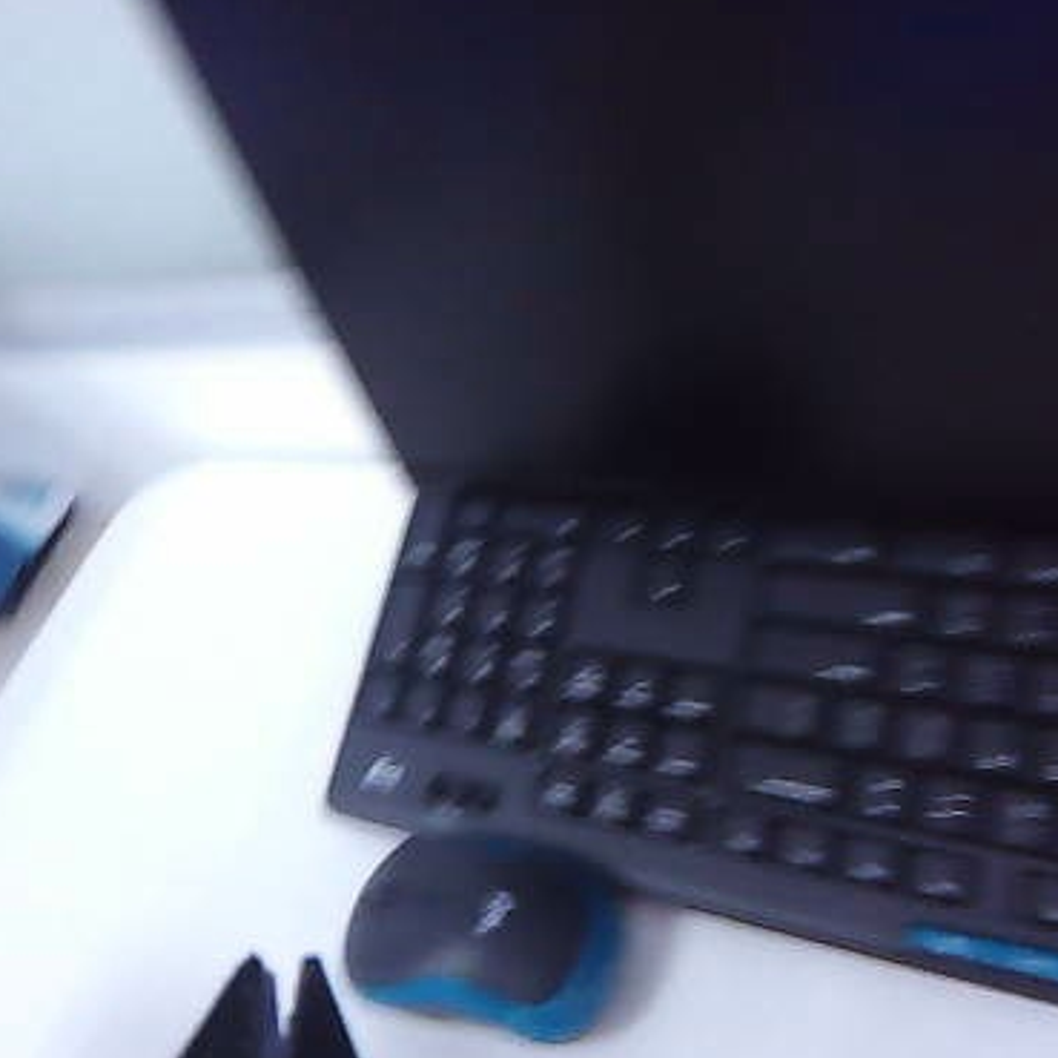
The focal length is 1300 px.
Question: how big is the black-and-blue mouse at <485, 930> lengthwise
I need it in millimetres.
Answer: ~90 mm

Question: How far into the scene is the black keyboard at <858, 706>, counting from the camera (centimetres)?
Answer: ~40.1 cm

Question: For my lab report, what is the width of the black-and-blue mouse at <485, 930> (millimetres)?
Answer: ~56 mm

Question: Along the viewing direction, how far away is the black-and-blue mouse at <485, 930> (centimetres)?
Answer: ~40.6 cm

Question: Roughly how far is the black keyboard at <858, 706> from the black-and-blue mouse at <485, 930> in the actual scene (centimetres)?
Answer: ~13.4 cm

